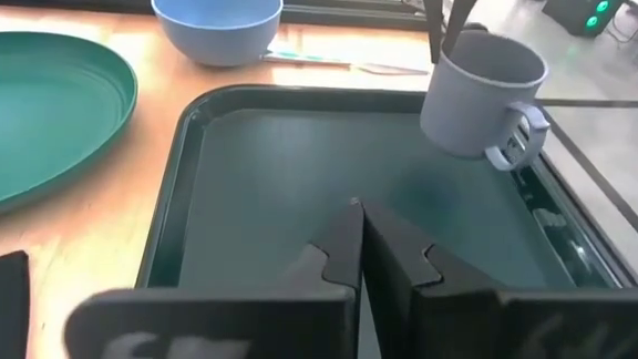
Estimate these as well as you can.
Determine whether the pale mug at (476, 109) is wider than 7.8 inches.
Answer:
no
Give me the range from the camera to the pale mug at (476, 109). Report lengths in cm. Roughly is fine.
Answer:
roughly 29 centimeters
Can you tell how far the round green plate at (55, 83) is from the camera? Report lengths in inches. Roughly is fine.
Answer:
roughly 15 inches
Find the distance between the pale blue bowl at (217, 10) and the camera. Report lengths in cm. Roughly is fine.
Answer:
roughly 48 centimeters
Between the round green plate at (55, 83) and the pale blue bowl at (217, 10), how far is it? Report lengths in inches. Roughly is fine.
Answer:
roughly 8 inches
